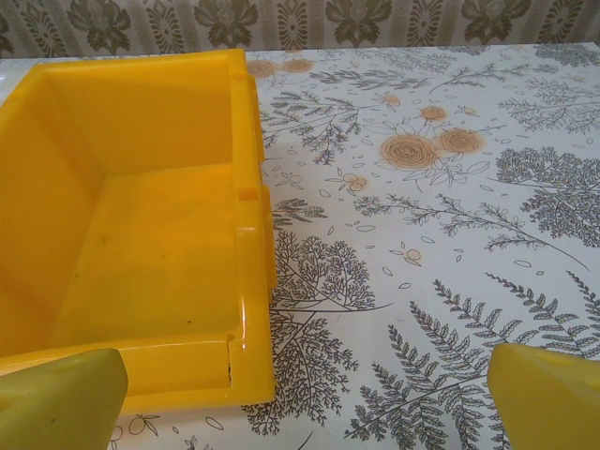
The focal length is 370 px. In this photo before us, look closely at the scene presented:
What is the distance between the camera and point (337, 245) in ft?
0.701

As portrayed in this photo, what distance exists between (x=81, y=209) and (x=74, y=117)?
0.177 feet

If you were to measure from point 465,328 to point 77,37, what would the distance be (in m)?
0.491

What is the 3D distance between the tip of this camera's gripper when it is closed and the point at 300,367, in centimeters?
8.1

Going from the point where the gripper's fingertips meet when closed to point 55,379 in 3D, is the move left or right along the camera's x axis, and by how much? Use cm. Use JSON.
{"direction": "left", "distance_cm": 5.2}

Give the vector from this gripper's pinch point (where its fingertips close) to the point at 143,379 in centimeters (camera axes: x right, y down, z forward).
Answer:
(-5.8, 2.0, 3.8)

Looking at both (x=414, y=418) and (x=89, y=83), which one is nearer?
(x=414, y=418)

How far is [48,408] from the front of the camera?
6.8 cm

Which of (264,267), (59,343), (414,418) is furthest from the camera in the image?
(59,343)

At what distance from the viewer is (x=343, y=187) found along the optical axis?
0.244 meters

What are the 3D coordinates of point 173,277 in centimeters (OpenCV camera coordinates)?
(-7.0, 2.9, 19.9)

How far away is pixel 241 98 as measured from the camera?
17.6 centimetres

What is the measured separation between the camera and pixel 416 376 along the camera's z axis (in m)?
0.164

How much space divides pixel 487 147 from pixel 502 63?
0.459 feet

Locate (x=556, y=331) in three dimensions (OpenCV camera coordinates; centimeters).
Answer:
(12.2, 5.1, 17.4)

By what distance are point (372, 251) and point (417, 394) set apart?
0.078 metres

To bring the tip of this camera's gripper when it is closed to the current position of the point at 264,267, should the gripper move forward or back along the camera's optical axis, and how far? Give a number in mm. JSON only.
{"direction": "forward", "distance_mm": 33}

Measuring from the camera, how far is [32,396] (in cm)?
6.9

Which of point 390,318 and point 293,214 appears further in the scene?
point 293,214

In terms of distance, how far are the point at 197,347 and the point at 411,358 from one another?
0.098m

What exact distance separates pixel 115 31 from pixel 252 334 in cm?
42.6

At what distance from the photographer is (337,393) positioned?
0.161m

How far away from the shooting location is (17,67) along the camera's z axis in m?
0.380

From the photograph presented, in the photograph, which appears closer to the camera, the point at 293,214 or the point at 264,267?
the point at 264,267

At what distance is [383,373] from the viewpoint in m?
0.165

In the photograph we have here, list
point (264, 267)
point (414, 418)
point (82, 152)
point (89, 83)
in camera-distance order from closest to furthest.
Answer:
point (264, 267), point (414, 418), point (89, 83), point (82, 152)

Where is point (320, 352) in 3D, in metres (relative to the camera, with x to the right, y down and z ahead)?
(0.008, 0.060, 0.173)
